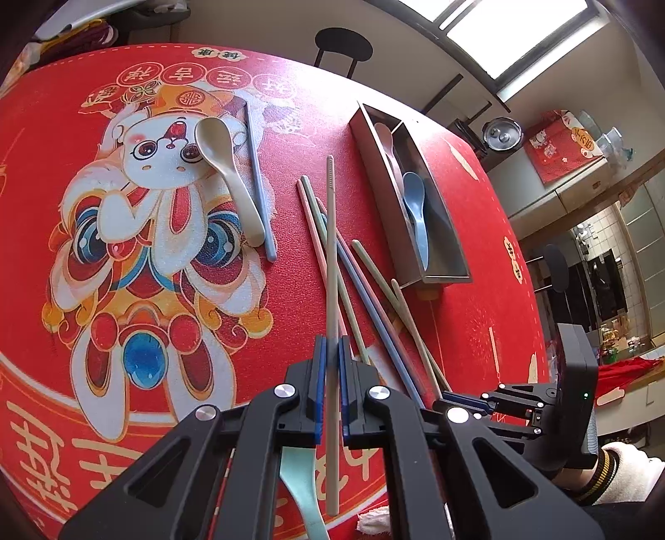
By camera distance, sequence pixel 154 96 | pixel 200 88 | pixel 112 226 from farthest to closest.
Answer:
pixel 200 88 > pixel 154 96 > pixel 112 226

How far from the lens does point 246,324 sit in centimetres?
18.0

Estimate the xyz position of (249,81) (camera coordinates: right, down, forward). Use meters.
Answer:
(-0.121, -0.291, 0.284)

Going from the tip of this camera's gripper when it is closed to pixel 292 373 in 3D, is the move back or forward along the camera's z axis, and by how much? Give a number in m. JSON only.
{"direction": "back", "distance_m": 0.038}

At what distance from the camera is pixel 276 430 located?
0.064 metres

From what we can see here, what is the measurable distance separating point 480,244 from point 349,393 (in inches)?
16.74

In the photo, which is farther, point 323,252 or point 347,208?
point 347,208

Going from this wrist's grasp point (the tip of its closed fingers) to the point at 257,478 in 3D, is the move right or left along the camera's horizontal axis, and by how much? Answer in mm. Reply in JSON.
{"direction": "left", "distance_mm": 17}

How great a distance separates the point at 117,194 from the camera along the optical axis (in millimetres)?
157

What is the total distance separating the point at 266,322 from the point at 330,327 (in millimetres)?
77

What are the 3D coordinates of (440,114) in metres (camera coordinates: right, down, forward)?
(0.684, -1.013, 1.251)

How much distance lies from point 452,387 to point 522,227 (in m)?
1.937

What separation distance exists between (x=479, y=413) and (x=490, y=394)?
0.032 m

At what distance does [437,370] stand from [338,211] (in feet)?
0.658

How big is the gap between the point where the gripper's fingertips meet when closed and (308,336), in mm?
72

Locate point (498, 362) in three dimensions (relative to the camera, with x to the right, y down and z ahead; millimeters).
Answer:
(257, 131, 316)

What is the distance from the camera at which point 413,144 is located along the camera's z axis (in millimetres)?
337

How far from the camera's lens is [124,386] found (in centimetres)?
12.0

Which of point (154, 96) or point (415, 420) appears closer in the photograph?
point (415, 420)

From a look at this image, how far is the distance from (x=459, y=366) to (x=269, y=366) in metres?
0.225

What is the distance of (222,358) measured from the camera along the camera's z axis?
163 mm

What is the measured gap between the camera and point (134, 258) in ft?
0.500

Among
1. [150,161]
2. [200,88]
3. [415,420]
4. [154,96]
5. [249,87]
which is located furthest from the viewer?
[249,87]

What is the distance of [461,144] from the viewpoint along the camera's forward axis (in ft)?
1.946

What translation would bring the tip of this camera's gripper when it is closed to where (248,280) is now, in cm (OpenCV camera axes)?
(-6.4, -3.2, 6.2)

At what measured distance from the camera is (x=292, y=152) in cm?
26.5

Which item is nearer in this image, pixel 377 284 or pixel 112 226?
pixel 112 226
